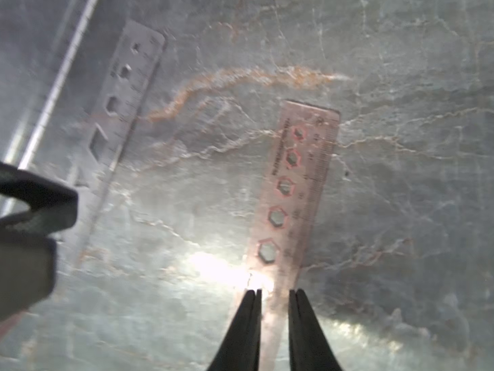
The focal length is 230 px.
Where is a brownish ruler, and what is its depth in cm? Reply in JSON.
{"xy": [308, 128], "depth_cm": 12.4}
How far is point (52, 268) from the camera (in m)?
0.065
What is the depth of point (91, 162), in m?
0.155
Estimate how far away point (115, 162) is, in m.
0.150
